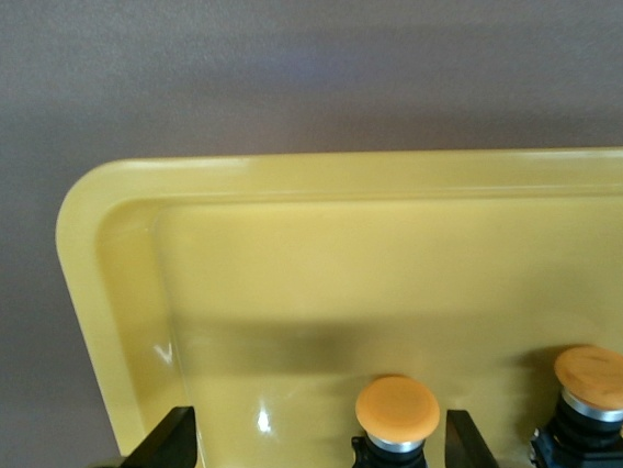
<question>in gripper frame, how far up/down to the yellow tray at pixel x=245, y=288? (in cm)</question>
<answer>4.5 cm up</answer>
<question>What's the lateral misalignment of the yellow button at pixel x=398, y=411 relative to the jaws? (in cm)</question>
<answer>3.2 cm right</answer>
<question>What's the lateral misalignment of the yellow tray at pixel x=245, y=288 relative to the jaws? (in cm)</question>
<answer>3.9 cm left</answer>
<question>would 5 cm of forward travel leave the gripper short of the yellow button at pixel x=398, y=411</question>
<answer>Nope</answer>
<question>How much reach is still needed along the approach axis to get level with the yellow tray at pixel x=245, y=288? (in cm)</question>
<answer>3.6 cm</answer>
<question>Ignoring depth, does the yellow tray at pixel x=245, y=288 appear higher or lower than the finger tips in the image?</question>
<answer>Higher</answer>
